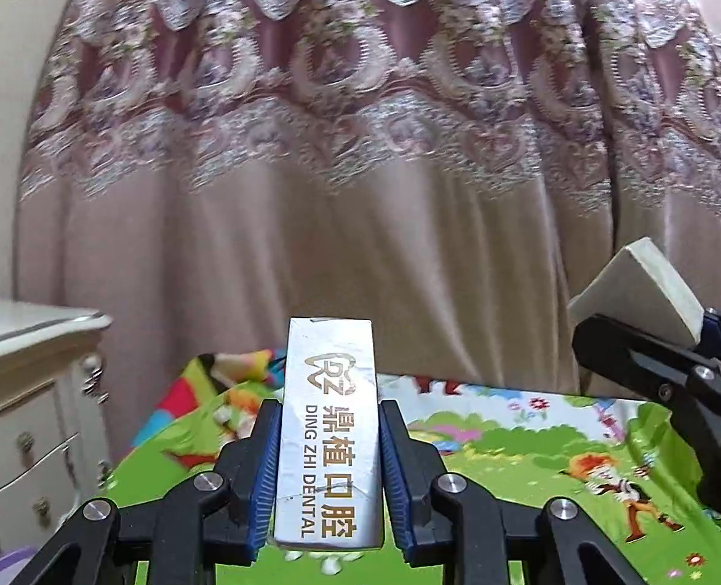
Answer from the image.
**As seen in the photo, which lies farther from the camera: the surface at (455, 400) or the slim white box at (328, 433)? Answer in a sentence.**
From the camera's viewpoint, the farther of the surface at (455, 400) and the slim white box at (328, 433) is the surface at (455, 400).

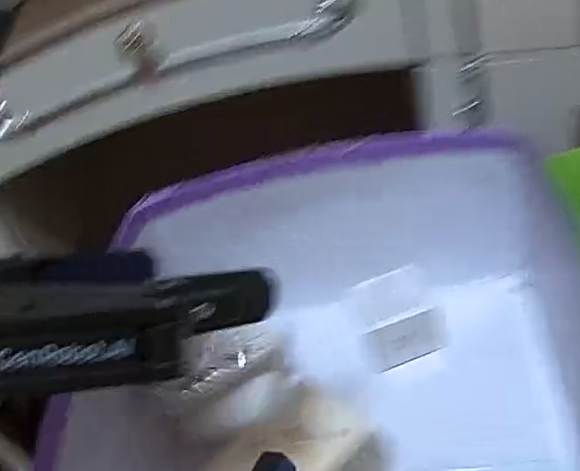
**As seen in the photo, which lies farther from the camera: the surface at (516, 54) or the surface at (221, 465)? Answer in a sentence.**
From the camera's viewpoint, the farther of the surface at (516, 54) and the surface at (221, 465) is the surface at (516, 54).

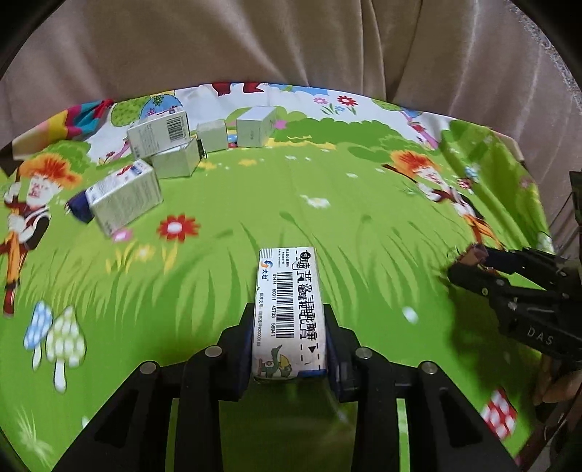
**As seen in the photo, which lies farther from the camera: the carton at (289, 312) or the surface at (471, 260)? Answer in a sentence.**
From the camera's viewpoint, the farther of the carton at (289, 312) and the surface at (471, 260) is the surface at (471, 260).

